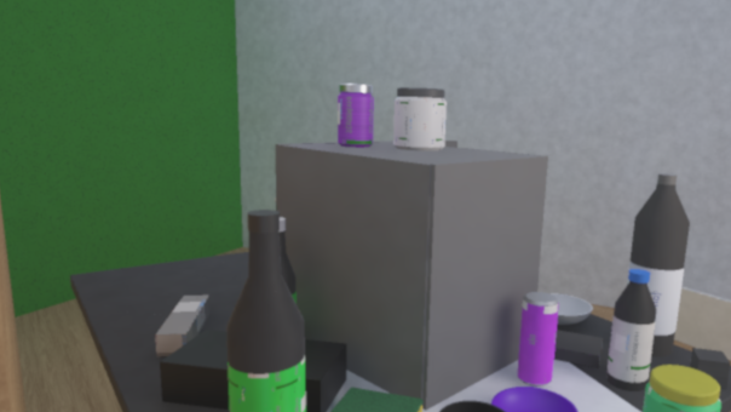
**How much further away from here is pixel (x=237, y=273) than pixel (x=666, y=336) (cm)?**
47.9

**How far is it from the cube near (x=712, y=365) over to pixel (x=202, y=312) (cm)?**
86.3

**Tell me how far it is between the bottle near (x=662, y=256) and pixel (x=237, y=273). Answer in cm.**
94.4

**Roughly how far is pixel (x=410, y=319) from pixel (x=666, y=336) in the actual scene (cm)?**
48.1

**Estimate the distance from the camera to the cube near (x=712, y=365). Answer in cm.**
78.1

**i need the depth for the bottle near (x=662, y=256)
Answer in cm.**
86.4

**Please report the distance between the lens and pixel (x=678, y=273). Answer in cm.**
87.0

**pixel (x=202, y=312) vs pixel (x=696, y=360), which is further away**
pixel (x=202, y=312)

